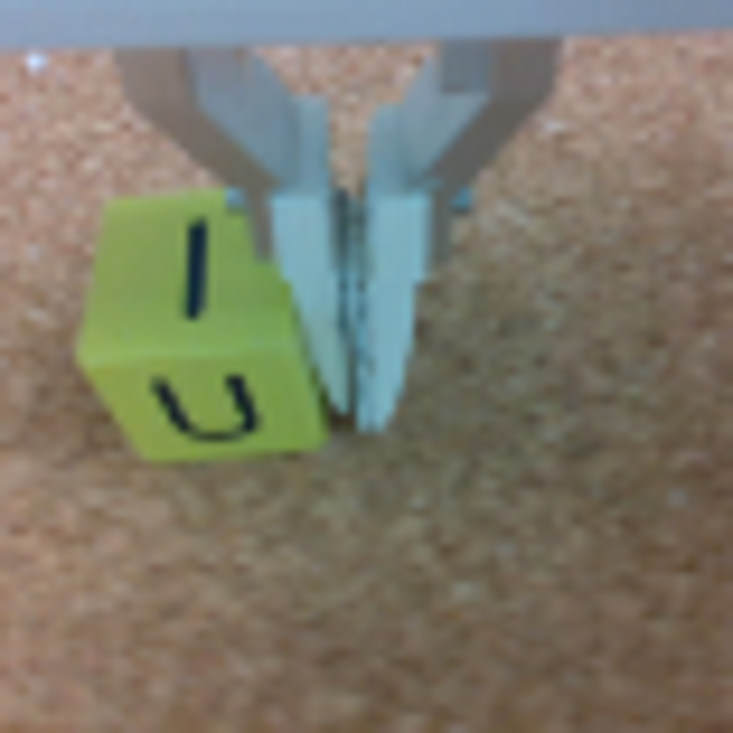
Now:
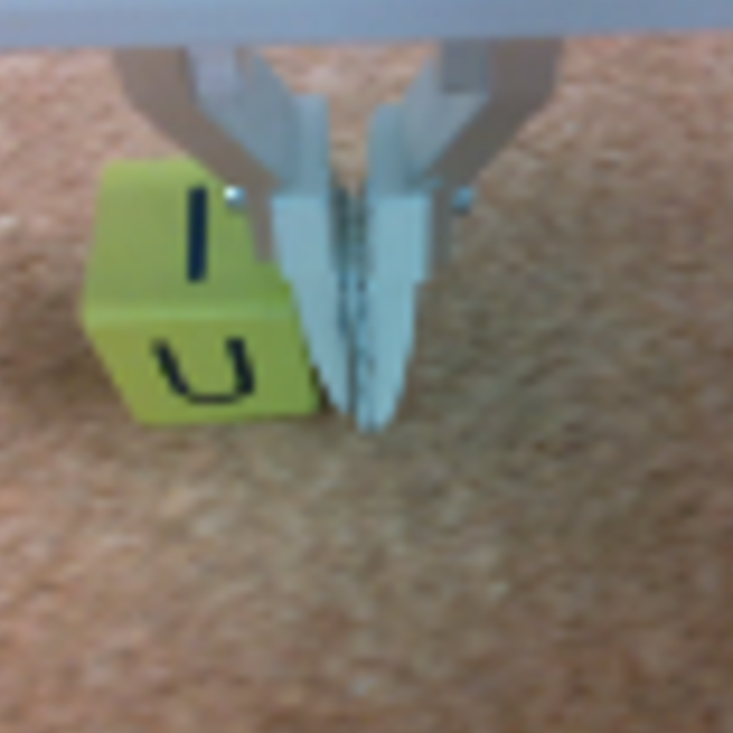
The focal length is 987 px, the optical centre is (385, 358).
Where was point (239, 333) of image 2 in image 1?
moved
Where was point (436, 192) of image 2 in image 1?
moved
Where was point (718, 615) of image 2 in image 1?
[151, 721]
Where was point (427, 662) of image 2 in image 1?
out of view
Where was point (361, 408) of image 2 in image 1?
moved
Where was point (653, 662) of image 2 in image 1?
out of view
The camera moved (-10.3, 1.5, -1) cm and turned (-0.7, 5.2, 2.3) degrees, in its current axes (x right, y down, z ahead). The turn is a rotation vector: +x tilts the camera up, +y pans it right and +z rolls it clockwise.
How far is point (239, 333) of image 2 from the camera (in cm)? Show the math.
Match in image 1: it moved, so can't triangulate
Estimated depth ~ 17.2 cm
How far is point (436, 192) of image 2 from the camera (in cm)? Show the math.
Match in image 1: it moved, so can't triangulate
Estimated depth ~ 14.7 cm
